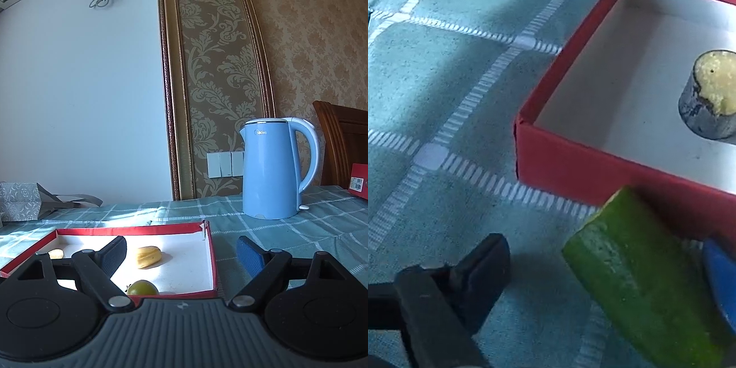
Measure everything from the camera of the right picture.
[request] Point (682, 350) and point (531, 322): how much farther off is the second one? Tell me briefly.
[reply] Roughly 2.6 cm.
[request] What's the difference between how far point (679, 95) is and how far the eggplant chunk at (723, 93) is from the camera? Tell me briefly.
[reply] About 4.4 cm.
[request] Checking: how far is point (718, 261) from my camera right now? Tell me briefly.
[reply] 13.0 cm from the camera.
